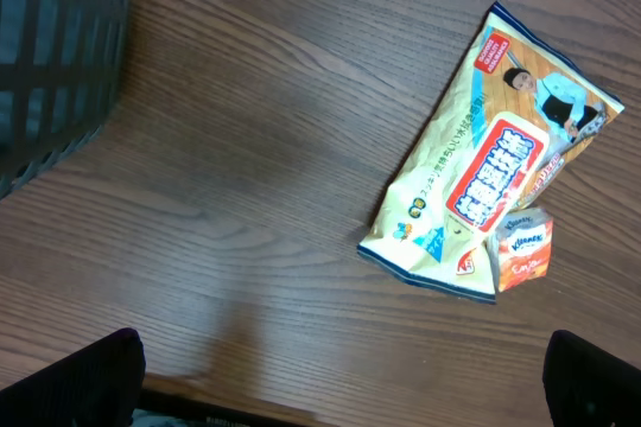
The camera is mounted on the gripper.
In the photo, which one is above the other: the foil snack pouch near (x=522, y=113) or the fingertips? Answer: In the photo, the foil snack pouch near (x=522, y=113) is above the fingertips.
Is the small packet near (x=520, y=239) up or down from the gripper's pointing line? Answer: In the gripper frame, the vertical direction toward the small packet near (x=520, y=239) is down.
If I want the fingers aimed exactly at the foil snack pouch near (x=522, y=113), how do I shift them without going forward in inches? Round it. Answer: 6 inches right and 0 inches up should do it.
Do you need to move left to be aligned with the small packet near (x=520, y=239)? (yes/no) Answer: no
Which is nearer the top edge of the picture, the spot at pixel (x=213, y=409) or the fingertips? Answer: The fingertips are nearer the top of the picture than the spot at pixel (x=213, y=409).
